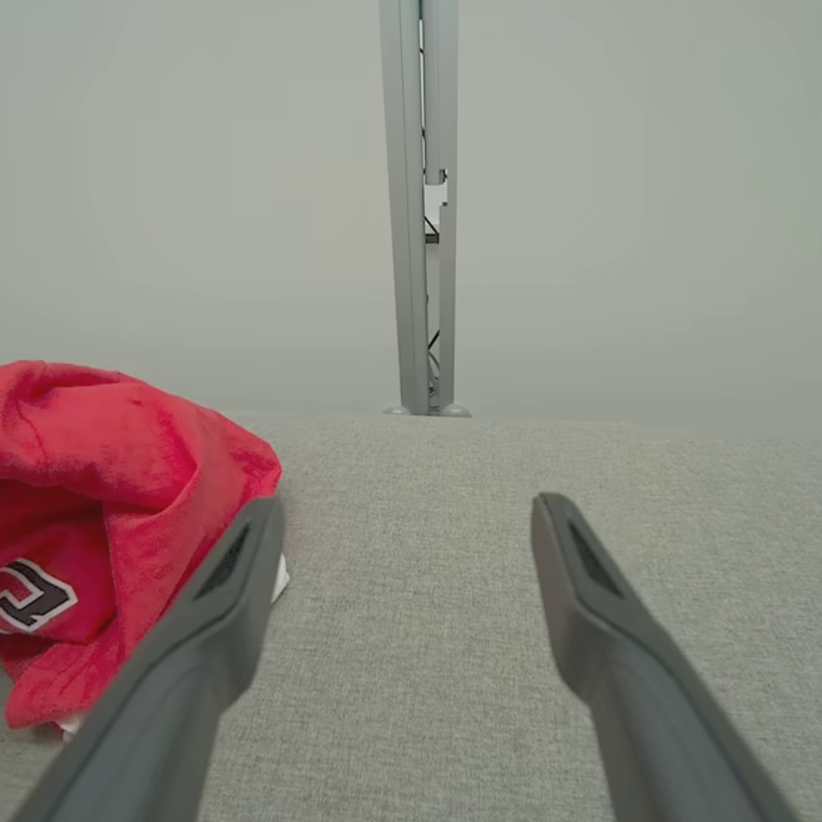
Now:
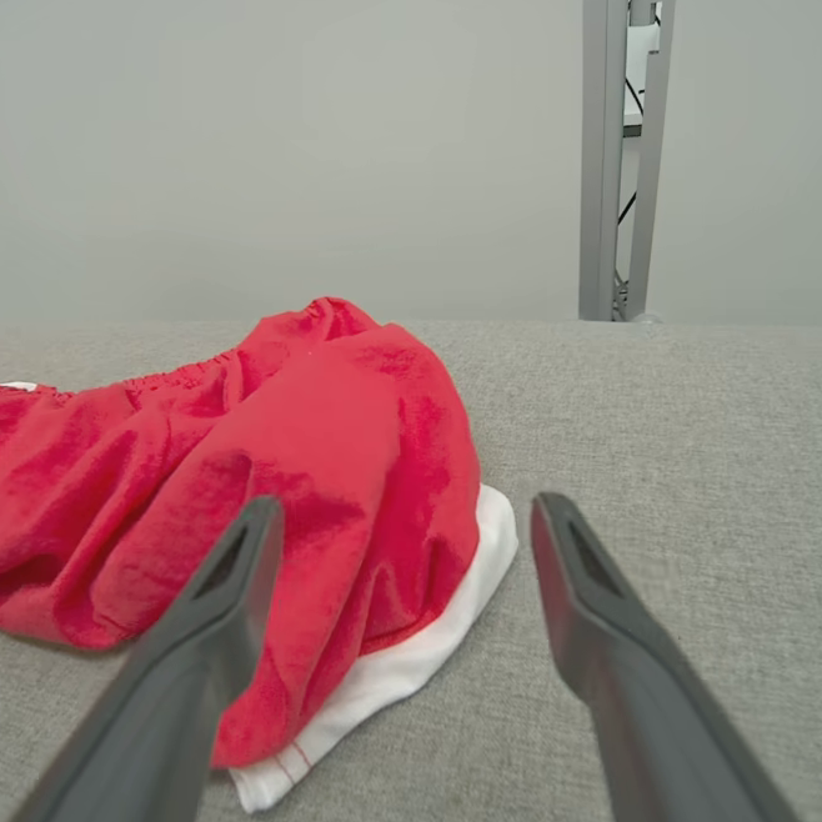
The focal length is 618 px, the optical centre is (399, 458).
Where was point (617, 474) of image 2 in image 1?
[368, 529]
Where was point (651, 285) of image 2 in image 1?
[456, 384]
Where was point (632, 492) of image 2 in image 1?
[375, 541]
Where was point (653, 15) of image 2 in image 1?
[442, 177]
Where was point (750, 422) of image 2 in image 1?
[466, 491]
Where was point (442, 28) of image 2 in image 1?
[277, 171]
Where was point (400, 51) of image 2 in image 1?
[242, 185]
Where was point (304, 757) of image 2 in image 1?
hidden
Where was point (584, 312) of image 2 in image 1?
[404, 401]
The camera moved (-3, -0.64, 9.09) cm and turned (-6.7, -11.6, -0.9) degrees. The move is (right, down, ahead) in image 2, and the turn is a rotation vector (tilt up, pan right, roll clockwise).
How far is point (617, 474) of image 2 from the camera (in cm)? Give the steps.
Same point in image 1: (368, 529)
Lens distortion: small
With the camera's turn undone = (368, 529) rotated by (6.7, 11.6, 0.9) degrees = (493, 457)
Disparity in x = 493 − 617 = -124 px
Pixels from centre = 493 − 399 = 94 px
Depth = (focal length × move right − pixels from centre × move ahead) ÷ disparity = (618 × (-3) − 94 × 9.09) ÷ (-124) = (-1854 − 854.46) ÷ (-124) = -2708.46 ÷ (-124) = 21.8 cm
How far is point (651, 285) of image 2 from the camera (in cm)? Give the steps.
Same point in image 1: (456, 384)
Lens distortion: small
With the camera's turn undone = (456, 384) rotated by (6.7, 11.6, 0.9) degrees = (591, 306)
Disparity in x = 591 − 651 = -60 px
Pixels from centre = 591 − 399 = 192 px
Depth = (focal length × move right − pixels from centre × move ahead) ÷ disparity = (618 × (-3) − 192 × 9.09) ÷ (-60) = (-1854 − 1745.28) ÷ (-60) = -3599.28 ÷ (-60) = 60.0 cm
